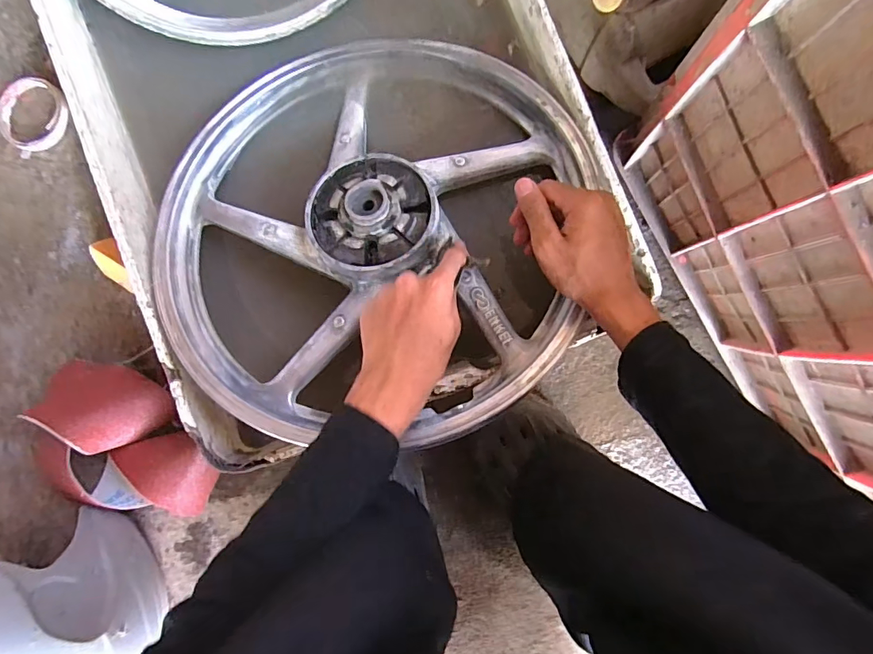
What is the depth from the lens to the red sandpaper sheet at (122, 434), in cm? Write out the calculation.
Edges: (42, 470), (218, 470)
Actual size across the line of sight ≈ 19.1 cm
Apparent size = 218 − 42 = 176 px
Focal length ≈ 460 px
Depth = focal length × actual size / apparent size = 460 × 19.1 / 176 = 49.9 cm
